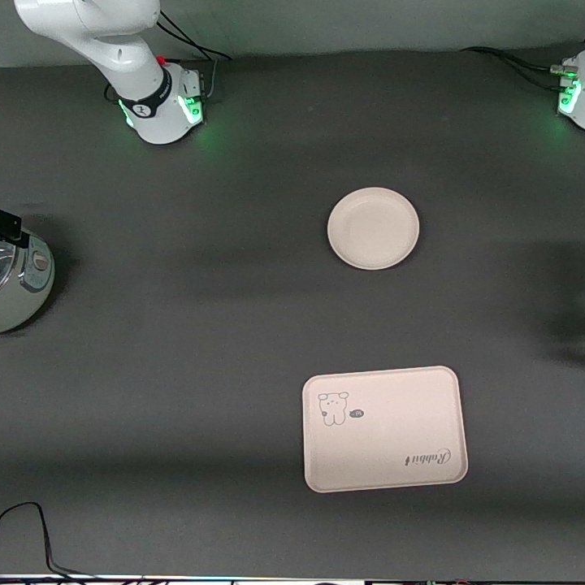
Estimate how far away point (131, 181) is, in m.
1.24
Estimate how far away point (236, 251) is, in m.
1.16
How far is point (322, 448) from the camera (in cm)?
100.5
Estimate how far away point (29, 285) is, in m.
1.07
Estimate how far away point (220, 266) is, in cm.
115.1
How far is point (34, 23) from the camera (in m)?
0.95
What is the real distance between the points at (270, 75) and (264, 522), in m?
1.03
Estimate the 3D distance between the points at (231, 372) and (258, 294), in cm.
17.3
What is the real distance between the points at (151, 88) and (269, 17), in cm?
33.8
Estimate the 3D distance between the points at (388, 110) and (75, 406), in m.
0.94
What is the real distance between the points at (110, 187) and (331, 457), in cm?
80.1
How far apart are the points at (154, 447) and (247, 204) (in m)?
0.55
